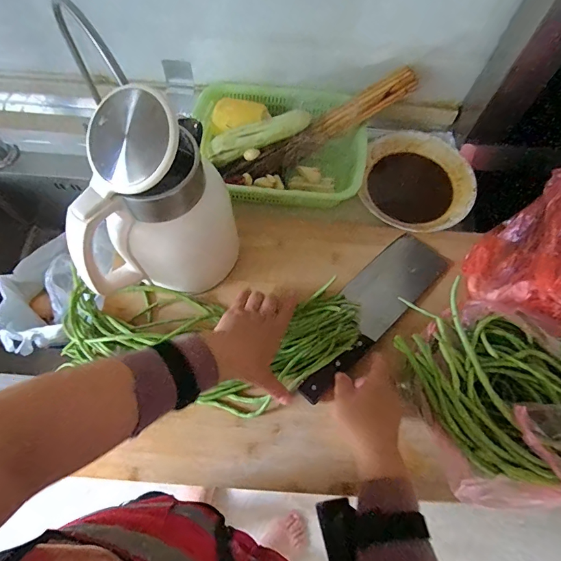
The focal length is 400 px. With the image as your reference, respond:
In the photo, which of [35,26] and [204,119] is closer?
[204,119]

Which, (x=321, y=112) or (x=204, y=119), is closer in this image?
(x=321, y=112)

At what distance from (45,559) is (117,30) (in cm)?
71.9

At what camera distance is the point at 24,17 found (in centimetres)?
109.9

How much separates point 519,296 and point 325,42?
0.46m

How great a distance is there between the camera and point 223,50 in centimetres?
63.3

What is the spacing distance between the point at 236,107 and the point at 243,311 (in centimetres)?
35.4

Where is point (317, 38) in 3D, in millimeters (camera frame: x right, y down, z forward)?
(57, -369, 611)

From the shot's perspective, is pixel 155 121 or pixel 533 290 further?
pixel 533 290

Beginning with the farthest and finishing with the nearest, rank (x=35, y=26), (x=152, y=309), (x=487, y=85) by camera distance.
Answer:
(x=35, y=26) > (x=487, y=85) > (x=152, y=309)

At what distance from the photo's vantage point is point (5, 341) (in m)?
0.60

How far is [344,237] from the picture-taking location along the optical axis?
63.8cm

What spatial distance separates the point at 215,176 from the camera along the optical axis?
54.4 cm

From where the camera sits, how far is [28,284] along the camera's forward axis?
701 mm

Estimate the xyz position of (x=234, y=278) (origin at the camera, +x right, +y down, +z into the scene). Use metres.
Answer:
(-0.069, -0.003, 0.603)

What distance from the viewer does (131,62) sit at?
0.69 m

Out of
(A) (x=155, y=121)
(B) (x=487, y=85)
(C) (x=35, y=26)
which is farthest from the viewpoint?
(C) (x=35, y=26)

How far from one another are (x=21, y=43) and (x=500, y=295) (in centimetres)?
138.1

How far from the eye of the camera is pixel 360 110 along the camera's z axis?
63.1cm

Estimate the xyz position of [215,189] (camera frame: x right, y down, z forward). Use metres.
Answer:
(-0.090, -0.125, 0.554)

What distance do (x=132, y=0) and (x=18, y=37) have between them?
2.535ft

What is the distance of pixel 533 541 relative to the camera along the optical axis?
3.712ft

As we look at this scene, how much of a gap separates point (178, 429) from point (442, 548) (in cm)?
110.3
